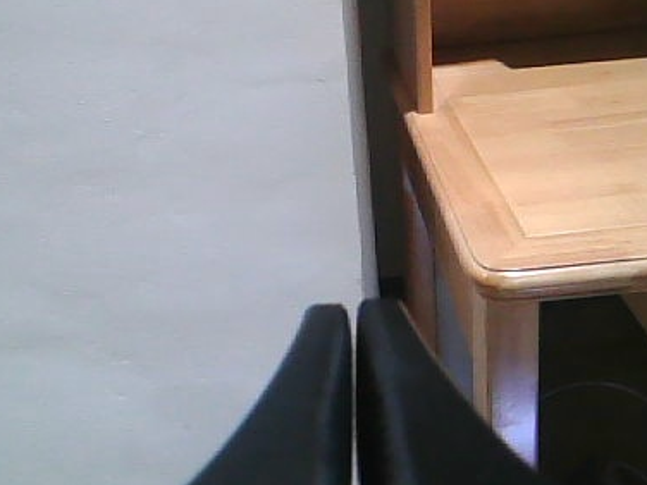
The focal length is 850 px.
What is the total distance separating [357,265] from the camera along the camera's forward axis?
2.844ft

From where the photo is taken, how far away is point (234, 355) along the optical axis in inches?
35.81

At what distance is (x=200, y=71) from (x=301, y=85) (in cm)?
9.2

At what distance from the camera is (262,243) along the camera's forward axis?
2.786ft

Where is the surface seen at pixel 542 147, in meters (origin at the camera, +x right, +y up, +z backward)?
(0.184, 0.080, -0.707)

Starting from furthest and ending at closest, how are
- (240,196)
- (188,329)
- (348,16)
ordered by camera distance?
(188,329) → (240,196) → (348,16)

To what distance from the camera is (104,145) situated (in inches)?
31.12

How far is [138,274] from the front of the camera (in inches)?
33.75

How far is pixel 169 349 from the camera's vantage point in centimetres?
90.1

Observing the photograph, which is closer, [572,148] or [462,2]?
[572,148]

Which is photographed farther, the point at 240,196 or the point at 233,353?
the point at 233,353

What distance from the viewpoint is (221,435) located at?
0.959 metres

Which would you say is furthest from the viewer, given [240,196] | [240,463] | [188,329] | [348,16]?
[188,329]

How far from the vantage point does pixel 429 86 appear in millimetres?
801

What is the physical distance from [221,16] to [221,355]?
35.8cm

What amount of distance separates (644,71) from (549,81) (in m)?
0.098

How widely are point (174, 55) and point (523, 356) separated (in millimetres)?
397

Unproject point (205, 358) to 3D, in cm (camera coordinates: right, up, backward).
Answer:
(-12.1, -11.9, -91.0)

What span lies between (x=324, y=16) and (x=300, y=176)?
158 millimetres

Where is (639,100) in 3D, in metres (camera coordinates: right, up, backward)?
(0.294, 0.132, -0.782)

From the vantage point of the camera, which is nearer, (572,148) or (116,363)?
(572,148)

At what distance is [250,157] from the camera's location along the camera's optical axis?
80.5 cm

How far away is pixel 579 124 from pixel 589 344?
96.2cm
